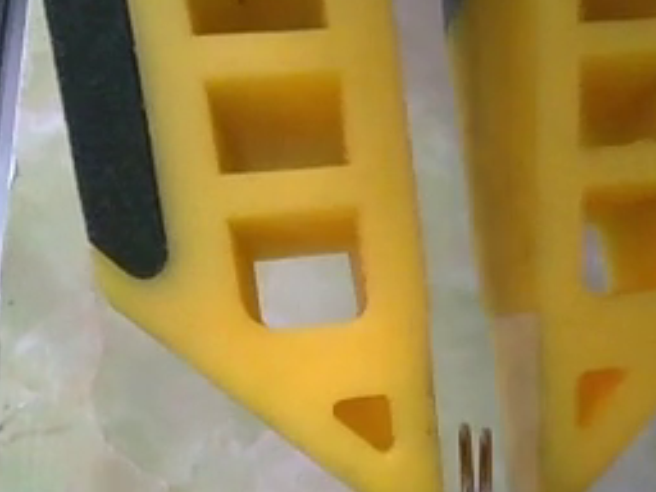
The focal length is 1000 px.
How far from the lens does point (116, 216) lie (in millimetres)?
81

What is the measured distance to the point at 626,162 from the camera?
0.082 metres

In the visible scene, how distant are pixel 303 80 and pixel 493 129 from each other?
0.031 metres

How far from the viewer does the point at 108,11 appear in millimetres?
77

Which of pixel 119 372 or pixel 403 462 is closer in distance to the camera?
pixel 403 462

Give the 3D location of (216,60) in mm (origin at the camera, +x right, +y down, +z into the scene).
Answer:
(-8, -14, 78)

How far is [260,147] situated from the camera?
3.47 inches

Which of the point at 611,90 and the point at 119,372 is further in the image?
the point at 119,372

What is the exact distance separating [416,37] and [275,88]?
252 mm

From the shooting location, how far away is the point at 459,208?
0.300 m

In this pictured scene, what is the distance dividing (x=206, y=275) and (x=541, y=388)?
0.101 ft

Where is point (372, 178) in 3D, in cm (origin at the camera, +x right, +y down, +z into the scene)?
(0.4, -0.6, 8.1)

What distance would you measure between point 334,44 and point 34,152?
234mm

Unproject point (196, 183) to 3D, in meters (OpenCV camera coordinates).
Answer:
(-0.010, -0.005, 0.081)

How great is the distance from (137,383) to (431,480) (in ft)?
0.636

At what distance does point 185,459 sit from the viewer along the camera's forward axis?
0.266m

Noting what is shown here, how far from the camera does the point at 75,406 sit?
0.270 metres

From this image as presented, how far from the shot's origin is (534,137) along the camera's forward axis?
83 mm

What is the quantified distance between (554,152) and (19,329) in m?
0.221

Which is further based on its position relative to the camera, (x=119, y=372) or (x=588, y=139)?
(x=119, y=372)

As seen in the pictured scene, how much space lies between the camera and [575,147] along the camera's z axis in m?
0.081
